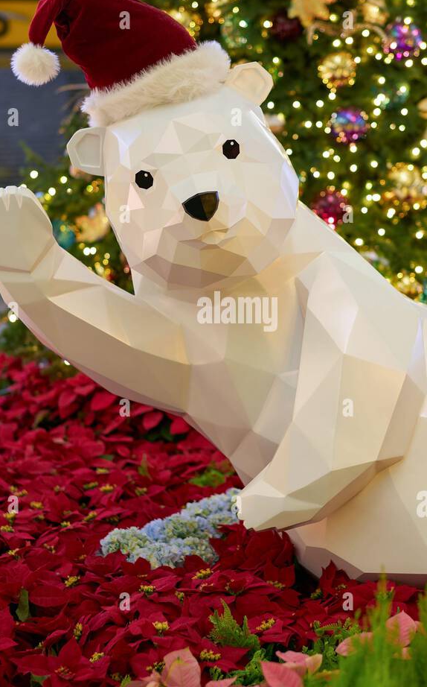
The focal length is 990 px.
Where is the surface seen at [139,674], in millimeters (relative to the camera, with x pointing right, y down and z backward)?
(-140, 627, -1876)

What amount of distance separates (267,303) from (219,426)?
1.02ft

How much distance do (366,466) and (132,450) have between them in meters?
1.83

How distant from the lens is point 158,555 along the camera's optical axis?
2.51m

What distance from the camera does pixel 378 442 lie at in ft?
6.60

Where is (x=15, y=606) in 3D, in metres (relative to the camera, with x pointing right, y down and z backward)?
(-0.46, 0.61, -2.31)

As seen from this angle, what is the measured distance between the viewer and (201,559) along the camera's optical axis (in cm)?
248

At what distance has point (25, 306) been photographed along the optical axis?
2.19m

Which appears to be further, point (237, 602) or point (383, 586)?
point (237, 602)

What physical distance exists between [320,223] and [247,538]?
85 centimetres

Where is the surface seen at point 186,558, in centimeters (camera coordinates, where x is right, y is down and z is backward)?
(-7, 54, -247)

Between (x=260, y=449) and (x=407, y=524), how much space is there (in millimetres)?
367

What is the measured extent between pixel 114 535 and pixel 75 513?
12.6 inches

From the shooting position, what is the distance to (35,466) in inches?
131

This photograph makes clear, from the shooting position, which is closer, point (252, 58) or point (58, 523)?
point (58, 523)

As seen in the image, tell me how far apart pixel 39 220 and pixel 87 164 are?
0.16m

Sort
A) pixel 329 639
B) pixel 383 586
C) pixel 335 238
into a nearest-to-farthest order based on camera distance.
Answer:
1. pixel 383 586
2. pixel 329 639
3. pixel 335 238

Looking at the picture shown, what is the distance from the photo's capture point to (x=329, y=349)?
203 cm

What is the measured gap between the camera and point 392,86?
3.92m

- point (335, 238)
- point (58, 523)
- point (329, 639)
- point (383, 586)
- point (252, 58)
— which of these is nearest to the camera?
point (383, 586)

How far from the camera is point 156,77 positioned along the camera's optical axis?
2075mm

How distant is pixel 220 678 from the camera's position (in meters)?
1.82

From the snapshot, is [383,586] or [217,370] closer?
[383,586]
